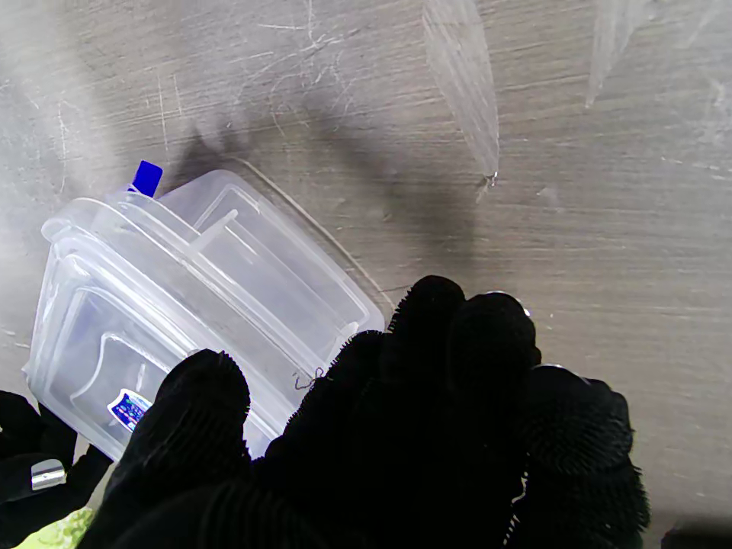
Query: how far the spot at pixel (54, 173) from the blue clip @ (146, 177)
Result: about 7.7 centimetres
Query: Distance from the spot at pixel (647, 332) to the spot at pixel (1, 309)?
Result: about 48.4 centimetres
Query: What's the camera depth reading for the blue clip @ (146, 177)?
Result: about 20.6 centimetres
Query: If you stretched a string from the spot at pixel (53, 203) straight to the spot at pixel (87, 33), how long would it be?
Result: about 12.0 centimetres
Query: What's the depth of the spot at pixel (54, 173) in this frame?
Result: about 23.1 centimetres
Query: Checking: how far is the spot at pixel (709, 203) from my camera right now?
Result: about 15.1 centimetres
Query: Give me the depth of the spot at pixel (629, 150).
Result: about 14.8 centimetres
